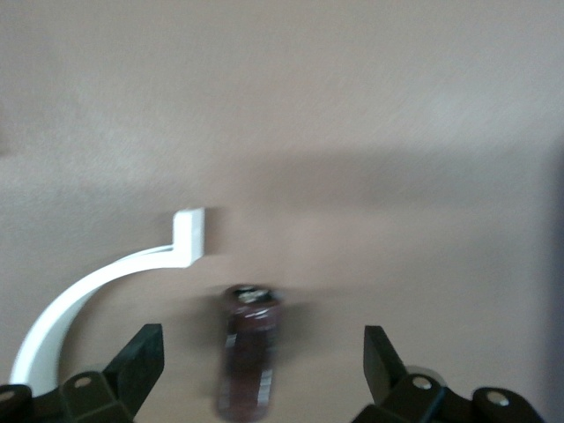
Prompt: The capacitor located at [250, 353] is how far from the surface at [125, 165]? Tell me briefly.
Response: Around 11.1cm.

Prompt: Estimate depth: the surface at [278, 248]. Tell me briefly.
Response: I'd say 18.0cm.

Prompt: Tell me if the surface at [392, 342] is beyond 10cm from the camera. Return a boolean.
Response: True

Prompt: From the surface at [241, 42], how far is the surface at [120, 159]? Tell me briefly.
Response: Looks like 8.3cm.

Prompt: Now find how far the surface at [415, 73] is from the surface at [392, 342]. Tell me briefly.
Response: Around 14.4cm, point to point.

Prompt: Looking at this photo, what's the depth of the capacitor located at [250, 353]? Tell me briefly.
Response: It's 15.9cm away.

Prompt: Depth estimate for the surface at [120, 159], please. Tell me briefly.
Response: The camera is 17.0cm from the surface at [120, 159].

